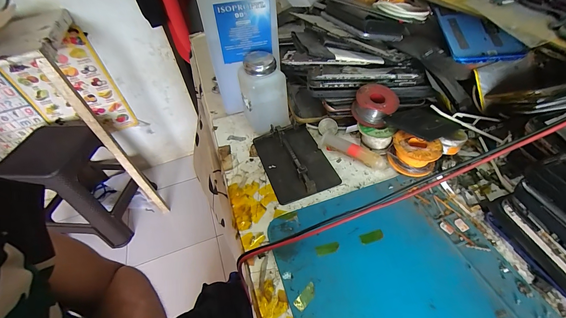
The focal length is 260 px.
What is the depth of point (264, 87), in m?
0.34
